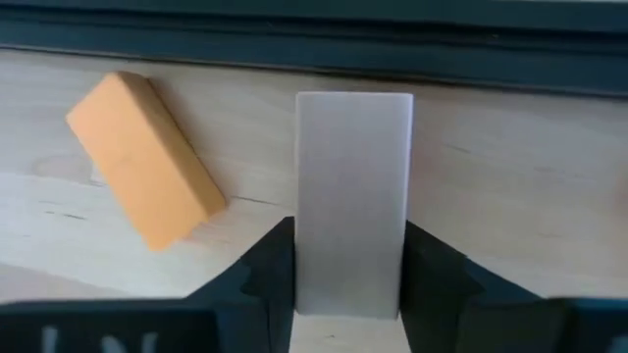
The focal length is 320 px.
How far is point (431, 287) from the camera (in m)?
0.072
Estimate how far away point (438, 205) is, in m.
0.101
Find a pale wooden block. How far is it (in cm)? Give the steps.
Location: (354, 126)
Edges: (351, 315), (355, 94)
Apparent size = √((355 - 351)² + (315 - 94)²) = 221 px
Physical size ≈ 5.7 cm
Depth = focal length · physical size / apparent size = 320 · 5.7 / 221 = 8.3 cm
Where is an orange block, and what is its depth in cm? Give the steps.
Location: (121, 122)
Edges: (97, 85), (191, 230)
Apparent size = √((191 - 97)² + (230 - 85)²) = 173 px
Physical size ≈ 5.8 cm
Depth = focal length · physical size / apparent size = 320 · 5.8 / 173 = 10.7 cm
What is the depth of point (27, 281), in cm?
14.9
